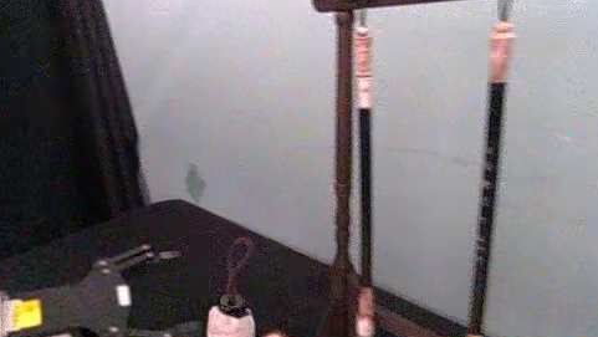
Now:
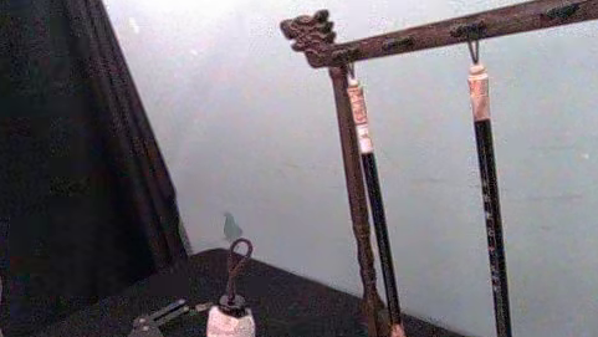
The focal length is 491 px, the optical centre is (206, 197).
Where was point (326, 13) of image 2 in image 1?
out of view
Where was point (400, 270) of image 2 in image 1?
hidden
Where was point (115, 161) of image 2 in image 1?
[78, 97]
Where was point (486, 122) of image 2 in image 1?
[504, 85]
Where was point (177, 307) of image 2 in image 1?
[140, 253]
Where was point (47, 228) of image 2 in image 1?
[0, 160]
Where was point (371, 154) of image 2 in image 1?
[369, 110]
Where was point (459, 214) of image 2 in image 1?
[431, 186]
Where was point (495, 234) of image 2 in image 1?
[489, 204]
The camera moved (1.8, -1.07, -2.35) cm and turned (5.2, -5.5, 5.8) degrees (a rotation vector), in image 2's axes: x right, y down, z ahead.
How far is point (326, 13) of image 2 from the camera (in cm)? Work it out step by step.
In image 1: out of view, so can't triangulate
Depth ≈ 33.7 cm
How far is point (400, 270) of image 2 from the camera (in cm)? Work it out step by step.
In image 1: hidden, so can't triangulate
Depth ≈ 58.6 cm
